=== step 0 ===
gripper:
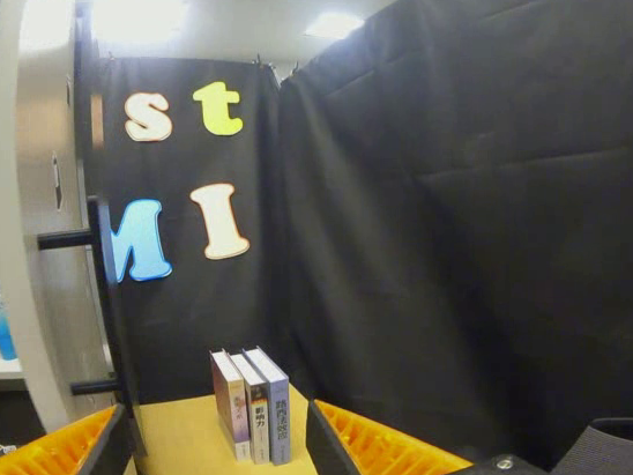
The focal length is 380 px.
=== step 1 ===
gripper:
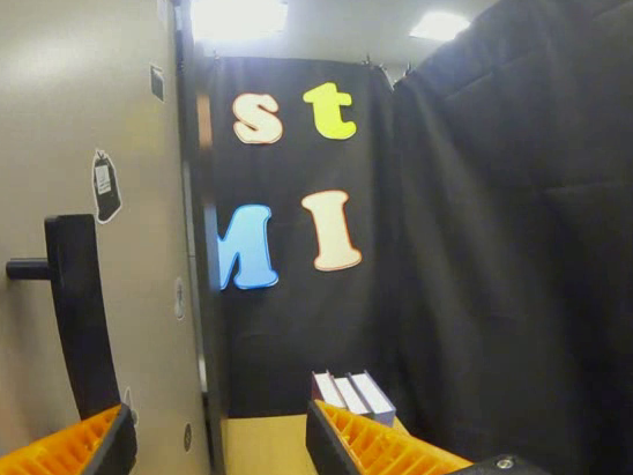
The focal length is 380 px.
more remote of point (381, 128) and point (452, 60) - point (381, 128)
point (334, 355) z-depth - 123.2 centimeters
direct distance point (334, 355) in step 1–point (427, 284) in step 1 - 41.0 centimeters
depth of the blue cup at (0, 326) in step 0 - 42.3 centimeters
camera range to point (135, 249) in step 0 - 113.8 centimeters
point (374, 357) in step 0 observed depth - 107.4 centimeters
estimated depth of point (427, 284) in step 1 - 119.0 centimeters
